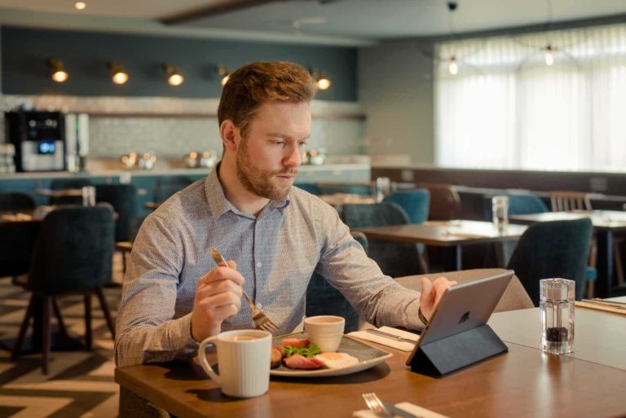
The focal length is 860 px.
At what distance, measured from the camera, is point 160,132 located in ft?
38.7

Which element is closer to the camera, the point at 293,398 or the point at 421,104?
the point at 293,398

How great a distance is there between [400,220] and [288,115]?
10.1ft

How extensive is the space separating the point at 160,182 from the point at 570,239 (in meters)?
5.16

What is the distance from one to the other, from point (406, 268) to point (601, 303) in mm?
1950

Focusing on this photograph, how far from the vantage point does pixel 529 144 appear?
1126cm

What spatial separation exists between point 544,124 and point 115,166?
221 inches

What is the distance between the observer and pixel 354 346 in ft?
5.57

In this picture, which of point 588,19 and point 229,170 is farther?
point 588,19

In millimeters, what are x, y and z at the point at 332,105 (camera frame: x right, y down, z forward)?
(315, -1631, 13531)

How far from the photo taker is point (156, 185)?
26.6ft

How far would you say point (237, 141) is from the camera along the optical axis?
198 cm

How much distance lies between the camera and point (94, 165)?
36.7 feet

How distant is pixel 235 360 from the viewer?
55.5 inches

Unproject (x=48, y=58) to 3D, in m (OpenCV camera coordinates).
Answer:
(-3.36, -1.91, 10.90)

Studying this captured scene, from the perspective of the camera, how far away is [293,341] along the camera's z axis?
1.69 metres

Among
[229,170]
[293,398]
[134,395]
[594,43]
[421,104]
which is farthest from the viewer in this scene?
[421,104]

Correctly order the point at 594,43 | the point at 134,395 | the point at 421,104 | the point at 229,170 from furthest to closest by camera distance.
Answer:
the point at 421,104, the point at 594,43, the point at 229,170, the point at 134,395

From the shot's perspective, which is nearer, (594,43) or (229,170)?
(229,170)

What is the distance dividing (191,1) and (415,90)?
13.9ft

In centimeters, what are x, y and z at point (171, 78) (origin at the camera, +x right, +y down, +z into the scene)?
(-192, -177, 1163)

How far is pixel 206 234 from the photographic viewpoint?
77.7 inches

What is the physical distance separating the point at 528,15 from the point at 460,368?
9506 mm
